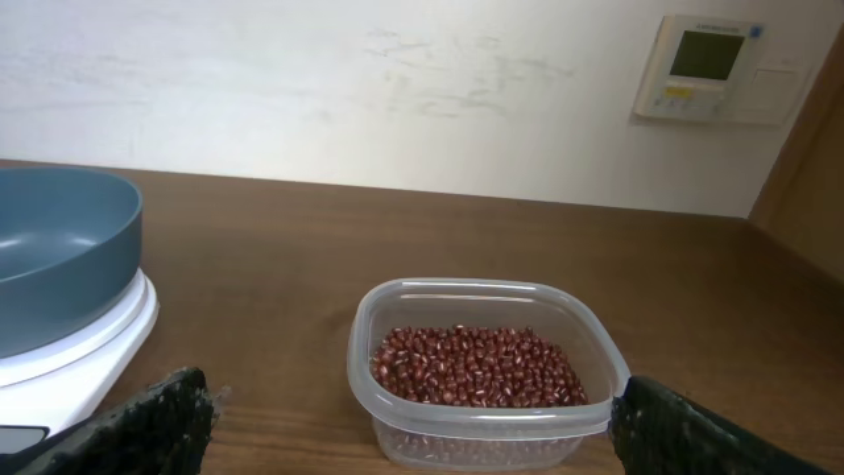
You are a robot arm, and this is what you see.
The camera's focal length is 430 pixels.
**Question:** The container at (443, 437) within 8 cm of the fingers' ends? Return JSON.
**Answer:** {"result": false}

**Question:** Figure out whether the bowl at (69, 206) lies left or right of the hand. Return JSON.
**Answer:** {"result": "left"}

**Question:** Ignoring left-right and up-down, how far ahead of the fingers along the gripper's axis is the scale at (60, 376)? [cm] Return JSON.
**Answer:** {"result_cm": 12.9}

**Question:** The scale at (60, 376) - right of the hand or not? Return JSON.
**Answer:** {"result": false}

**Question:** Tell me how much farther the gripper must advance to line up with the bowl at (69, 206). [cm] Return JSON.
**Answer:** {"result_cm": 24.7}

